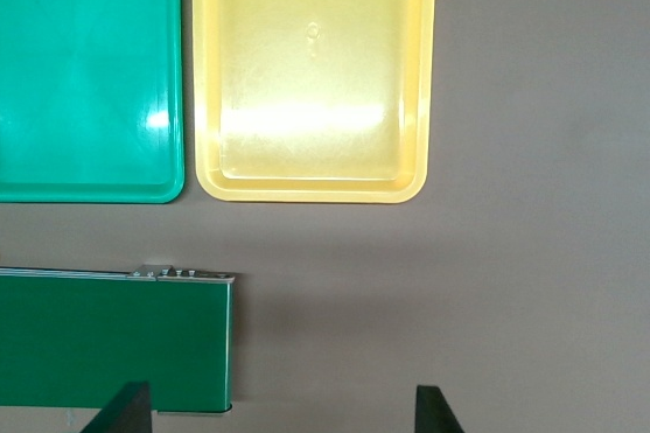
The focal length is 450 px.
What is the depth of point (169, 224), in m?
0.544
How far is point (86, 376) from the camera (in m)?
0.494
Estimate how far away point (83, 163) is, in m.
0.532
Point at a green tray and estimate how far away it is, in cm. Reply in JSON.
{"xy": [65, 37], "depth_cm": 51.2}
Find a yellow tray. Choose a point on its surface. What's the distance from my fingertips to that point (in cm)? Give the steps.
Where the fingertips would meet: pixel (287, 396), depth ≈ 16.4 cm
Yellow tray: pixel (312, 42), depth ≈ 52.0 cm
Forward = object depth - fingertip depth = 52.0 - 16.4 = 35.6 cm
Right of the fingertips ≈ 0.5 cm
Down from the fingertips ≈ -27.8 cm
Total distance = sqrt(forward^2 + right^2 + down^2) = sqrt(35.6^2 + 0.5^2 + (-27.8)^2) = 45.2 cm
